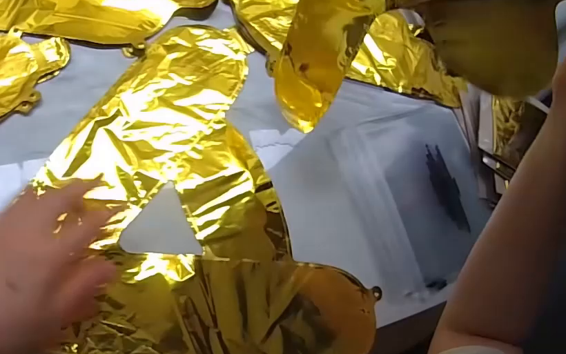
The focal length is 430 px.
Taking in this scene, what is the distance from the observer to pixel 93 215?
0.296m

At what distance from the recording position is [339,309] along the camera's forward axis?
0.412m

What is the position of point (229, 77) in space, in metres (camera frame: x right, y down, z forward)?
(-0.055, -0.109, 0.455)

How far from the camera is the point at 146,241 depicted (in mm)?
358

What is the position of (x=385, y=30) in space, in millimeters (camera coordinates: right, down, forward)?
(158, -211, 582)

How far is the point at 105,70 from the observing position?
40.0 centimetres

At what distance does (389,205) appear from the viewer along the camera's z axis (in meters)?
0.482

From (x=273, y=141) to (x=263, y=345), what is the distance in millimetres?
207

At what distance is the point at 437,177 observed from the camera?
1.754ft

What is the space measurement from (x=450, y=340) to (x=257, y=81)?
1.086 ft

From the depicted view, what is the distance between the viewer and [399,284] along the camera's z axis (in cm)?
45.2

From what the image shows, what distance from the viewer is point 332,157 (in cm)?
47.1

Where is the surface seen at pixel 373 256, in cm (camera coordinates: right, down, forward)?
(10.1, 8.3, 45.1)

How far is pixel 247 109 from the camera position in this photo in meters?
0.448
